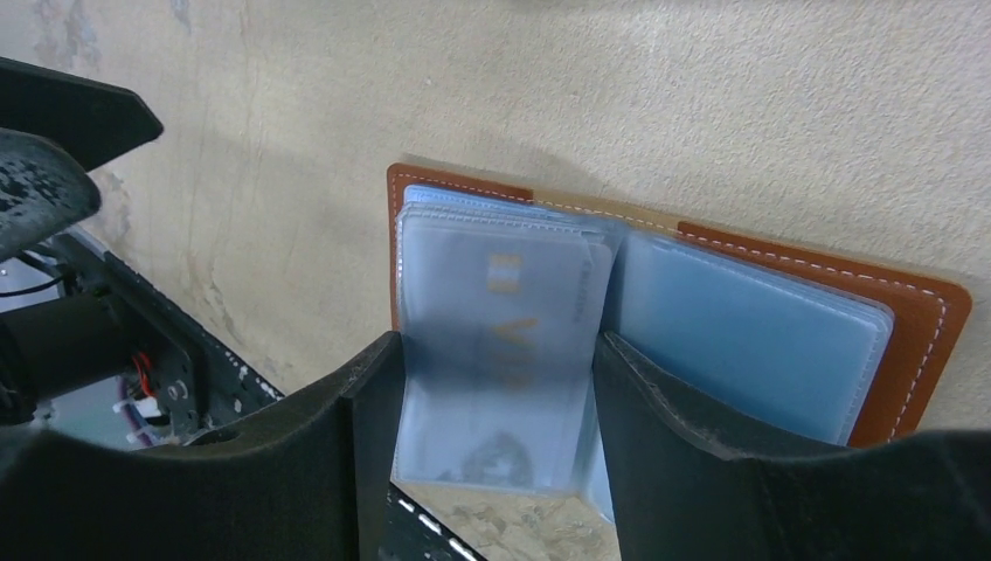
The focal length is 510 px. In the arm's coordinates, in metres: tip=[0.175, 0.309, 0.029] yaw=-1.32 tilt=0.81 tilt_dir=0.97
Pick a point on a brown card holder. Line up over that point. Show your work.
Brown card holder: pixel (927, 300)
Going straight down, the gripper lands at: (499, 340)
Error right in the image ≈ 0.096 m
Error up in the image ≈ 0.025 m
Image right, in the arm's axes = (cos(yaw), sin(yaw)) = (cos(-1.32), sin(-1.32)) = (0.248, -0.969)
Image up, in the arm's axes = (-sin(yaw), cos(yaw)) = (0.969, 0.248)
Move = error right · image right + error up · image up = 0.096 · (0.248, -0.969) + 0.025 · (0.969, 0.248) = (0.048, -0.087) m
New position = tip + move = (0.175, 0.309) + (0.048, -0.087) = (0.223, 0.222) m
Length of the move = √(0.048² + (-0.087)²) = 0.099 m
Already lined up (within 0.02 m)? 0.099 ≥ 0.02, so no
